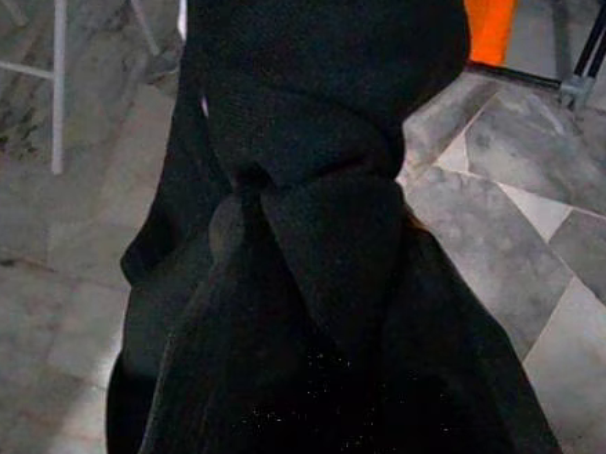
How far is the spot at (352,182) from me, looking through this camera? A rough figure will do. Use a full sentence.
In camera coordinates, the spot at (352,182) has a depth of 0.07 m.
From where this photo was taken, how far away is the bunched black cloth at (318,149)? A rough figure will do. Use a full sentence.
Measured from the camera, the bunched black cloth at (318,149) is 0.07 m away.
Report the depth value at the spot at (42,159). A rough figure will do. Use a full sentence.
The camera is separated from the spot at (42,159) by 1.05 m.
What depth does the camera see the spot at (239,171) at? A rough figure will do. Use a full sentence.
From where the picture was taken, the spot at (239,171) is about 0.08 m away.
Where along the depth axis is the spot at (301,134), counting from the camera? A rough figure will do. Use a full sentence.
As far as I can tell, the spot at (301,134) is 0.07 m from the camera.
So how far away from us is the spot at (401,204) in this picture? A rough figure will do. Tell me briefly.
The depth of the spot at (401,204) is 0.07 m.
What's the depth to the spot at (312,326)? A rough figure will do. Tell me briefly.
The spot at (312,326) sits 0.06 m from the camera.
